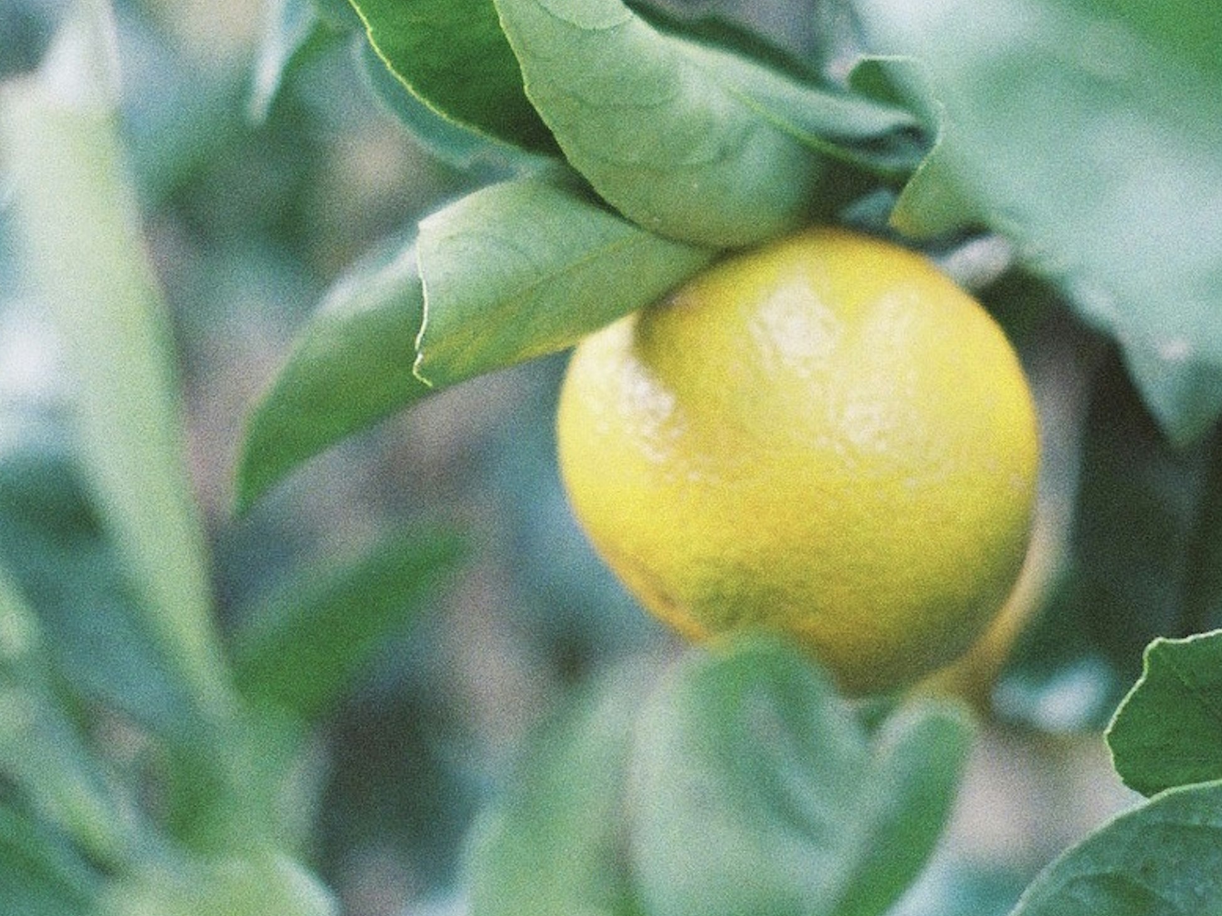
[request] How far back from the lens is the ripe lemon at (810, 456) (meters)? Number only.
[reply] 0.462
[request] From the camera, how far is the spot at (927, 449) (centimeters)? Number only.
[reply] 47.1
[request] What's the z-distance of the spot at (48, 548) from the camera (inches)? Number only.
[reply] 23.3
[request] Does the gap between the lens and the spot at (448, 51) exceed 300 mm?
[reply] yes
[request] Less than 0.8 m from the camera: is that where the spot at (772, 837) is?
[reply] yes
